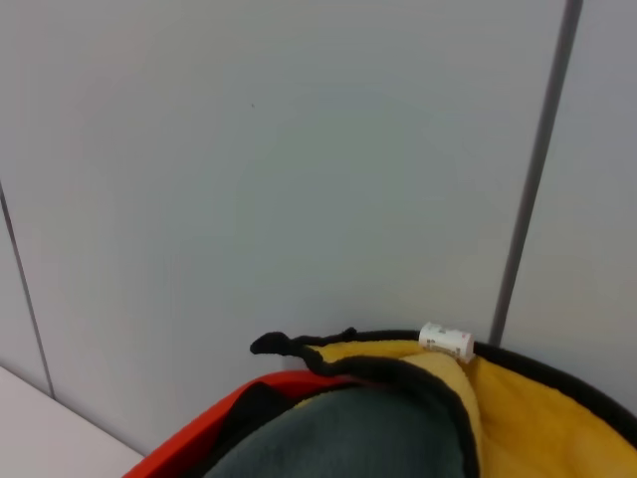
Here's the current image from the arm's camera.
Tell me the distance from the camera to pixel <134, 247>. In centimeters, please. Round it. The estimated depth of pixel <134, 247> from the camera is 41 centimetres.
What's the distance to pixel <370, 437> from the camera position, in centimeters? Round it. Looking through the camera, pixel <370, 437> is about 23 centimetres away.
Nearer to camera: pixel <347, 263>, or pixel <412, 357>? Between pixel <347, 263> and pixel <412, 357>, the one closer to the camera is pixel <412, 357>.
How far away does pixel <537, 434> sit from the point where this was shot, in centimeters? Round it. Pixel <537, 434> appears at a camera distance of 27 centimetres.
need distance pixel <444, 114> to pixel <155, 256>
In centimeters, please. Round it. The real-world distance between pixel <444, 114> and pixel <155, 256> is approximately 23 centimetres.
Answer this for the image: pixel <444, 114> closer to the camera than pixel <155, 256>? Yes.
Based on this photo, what's the distance between pixel <412, 357> and pixel <370, 437>, in centimeters? Round it. The real-world distance between pixel <412, 357> and pixel <370, 437> is approximately 5 centimetres.
